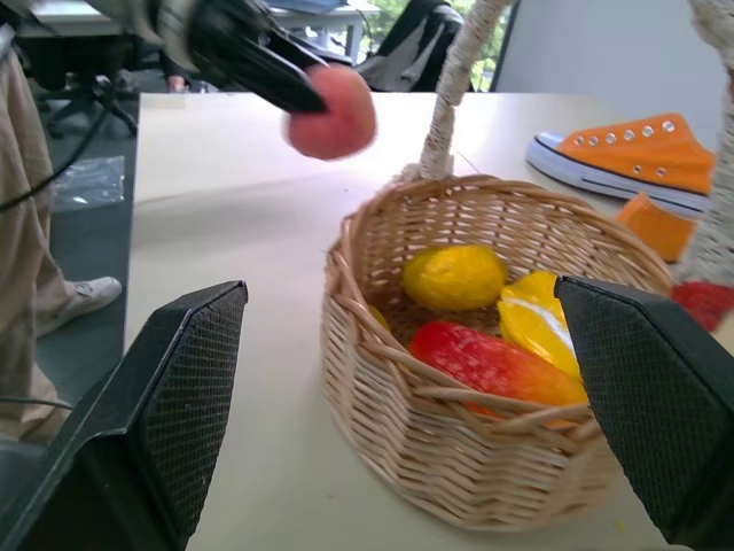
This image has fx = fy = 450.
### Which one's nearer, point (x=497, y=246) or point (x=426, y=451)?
point (x=426, y=451)

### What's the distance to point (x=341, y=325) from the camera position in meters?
0.210

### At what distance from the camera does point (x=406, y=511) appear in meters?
0.220

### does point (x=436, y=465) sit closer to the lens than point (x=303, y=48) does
yes

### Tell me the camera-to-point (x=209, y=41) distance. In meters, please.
0.268

